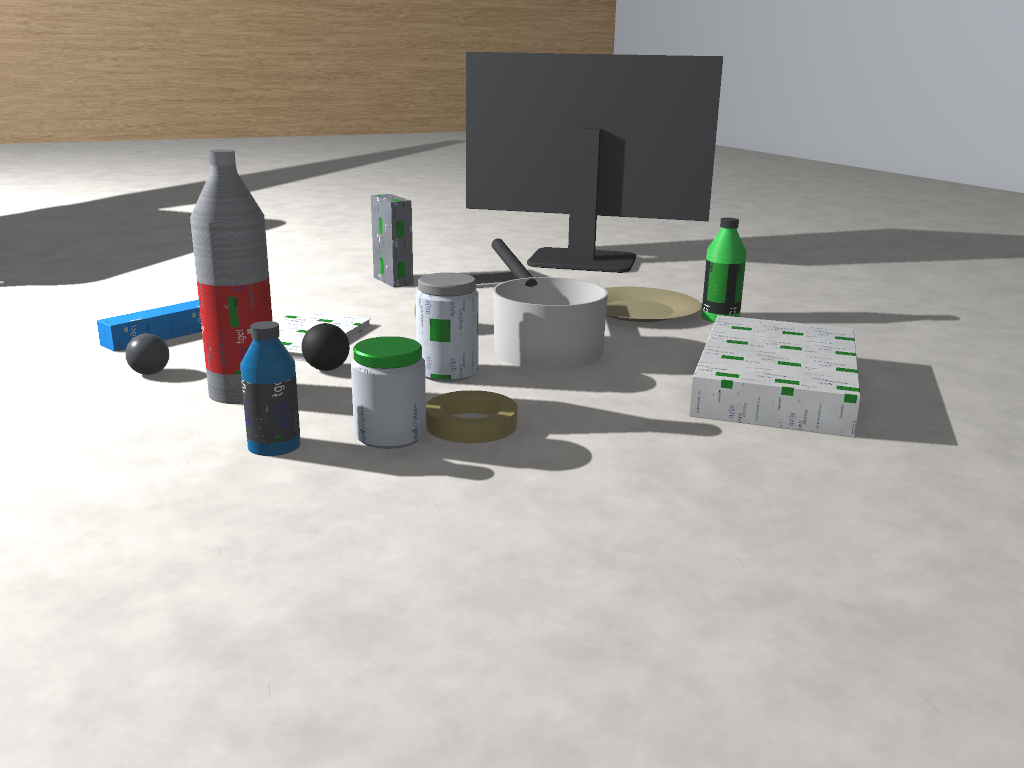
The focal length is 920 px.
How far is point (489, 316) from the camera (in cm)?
157.5
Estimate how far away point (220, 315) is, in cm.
113.6
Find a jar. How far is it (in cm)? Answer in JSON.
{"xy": [388, 392], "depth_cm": 102.4}
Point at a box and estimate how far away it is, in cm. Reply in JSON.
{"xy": [778, 376], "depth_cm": 114.5}
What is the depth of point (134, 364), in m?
1.246
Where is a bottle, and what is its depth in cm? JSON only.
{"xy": [724, 273], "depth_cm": 153.0}
